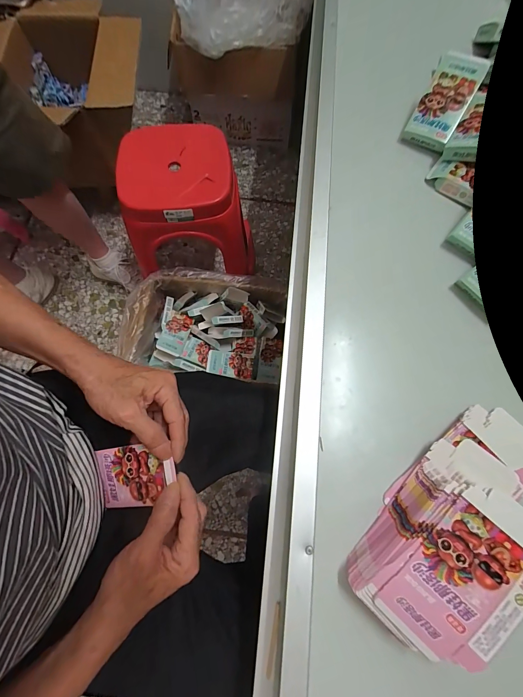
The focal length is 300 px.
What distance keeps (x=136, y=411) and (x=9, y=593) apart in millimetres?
149

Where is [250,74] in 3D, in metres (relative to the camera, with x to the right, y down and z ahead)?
(-0.040, -0.969, 1.061)

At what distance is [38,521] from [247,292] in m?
0.692

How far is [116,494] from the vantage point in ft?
1.107

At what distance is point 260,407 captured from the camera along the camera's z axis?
0.467 meters

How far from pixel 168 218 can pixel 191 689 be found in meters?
0.824

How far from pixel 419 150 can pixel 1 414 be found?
630mm

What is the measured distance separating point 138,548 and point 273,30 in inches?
54.02

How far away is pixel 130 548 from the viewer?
0.280 metres

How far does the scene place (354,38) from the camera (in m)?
0.528

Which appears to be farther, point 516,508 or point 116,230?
point 116,230

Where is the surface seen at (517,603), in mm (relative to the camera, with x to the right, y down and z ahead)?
(200, 199, 235)

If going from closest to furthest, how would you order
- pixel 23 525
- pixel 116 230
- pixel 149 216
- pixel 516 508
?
pixel 23 525
pixel 516 508
pixel 149 216
pixel 116 230

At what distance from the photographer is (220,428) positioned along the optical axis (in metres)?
0.436

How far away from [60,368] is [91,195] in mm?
1095

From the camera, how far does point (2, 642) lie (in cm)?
21.4

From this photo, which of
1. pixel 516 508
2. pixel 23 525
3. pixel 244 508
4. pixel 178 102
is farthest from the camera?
pixel 178 102

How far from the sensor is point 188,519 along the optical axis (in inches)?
11.98

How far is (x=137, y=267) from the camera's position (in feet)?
3.542

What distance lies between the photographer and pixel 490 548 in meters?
0.246

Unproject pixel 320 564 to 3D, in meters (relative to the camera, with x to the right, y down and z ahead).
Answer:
(0.092, 0.336, 0.466)

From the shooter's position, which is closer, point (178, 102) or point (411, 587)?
point (411, 587)

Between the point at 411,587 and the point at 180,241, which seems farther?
the point at 180,241
